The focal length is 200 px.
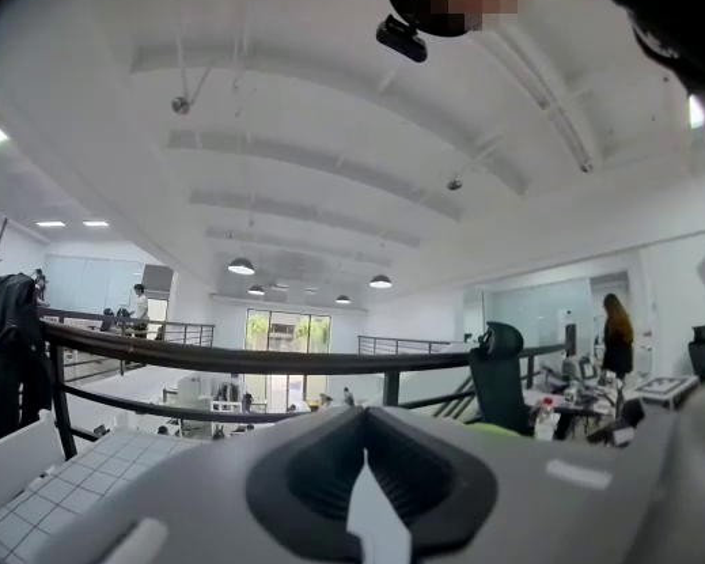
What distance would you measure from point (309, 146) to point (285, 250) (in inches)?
112.62

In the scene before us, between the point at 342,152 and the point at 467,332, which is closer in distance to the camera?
the point at 342,152

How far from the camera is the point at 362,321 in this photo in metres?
6.247

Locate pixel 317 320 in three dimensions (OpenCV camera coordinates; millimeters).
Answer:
(-1088, 1157, 6158)

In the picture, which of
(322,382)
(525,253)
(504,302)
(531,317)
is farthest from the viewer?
(322,382)

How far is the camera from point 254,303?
5.554m

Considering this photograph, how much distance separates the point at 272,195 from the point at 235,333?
3.849 m

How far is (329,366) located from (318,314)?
5.638m

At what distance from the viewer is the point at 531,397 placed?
37.22 inches

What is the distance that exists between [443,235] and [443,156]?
7.032ft

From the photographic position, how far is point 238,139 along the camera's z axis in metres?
2.461

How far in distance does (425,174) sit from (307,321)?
4.885m

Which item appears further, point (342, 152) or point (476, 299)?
point (476, 299)

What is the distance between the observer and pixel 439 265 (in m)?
4.466

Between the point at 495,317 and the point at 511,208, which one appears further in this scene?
the point at 495,317

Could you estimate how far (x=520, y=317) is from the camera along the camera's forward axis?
396.9 cm

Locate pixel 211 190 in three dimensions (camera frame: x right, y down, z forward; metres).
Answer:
(-2.628, -1.761, 3.334)

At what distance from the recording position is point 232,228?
4388 mm

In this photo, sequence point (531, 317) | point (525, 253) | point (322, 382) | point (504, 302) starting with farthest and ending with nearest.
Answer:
point (322, 382)
point (504, 302)
point (531, 317)
point (525, 253)

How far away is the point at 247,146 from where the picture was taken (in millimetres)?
2599

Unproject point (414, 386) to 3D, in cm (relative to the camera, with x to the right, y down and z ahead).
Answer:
(76.4, 126.7, 223.3)

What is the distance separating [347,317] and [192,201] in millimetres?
4905

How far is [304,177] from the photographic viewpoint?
326.7cm
